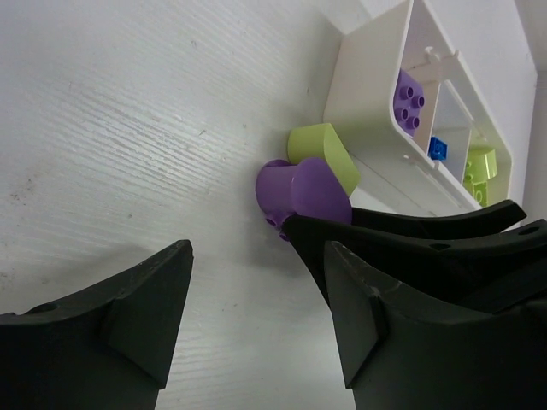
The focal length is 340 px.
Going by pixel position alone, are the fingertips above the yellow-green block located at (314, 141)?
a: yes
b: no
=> b
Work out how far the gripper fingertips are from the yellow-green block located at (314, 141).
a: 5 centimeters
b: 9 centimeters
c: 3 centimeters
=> b
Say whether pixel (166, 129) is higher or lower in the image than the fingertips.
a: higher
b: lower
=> a
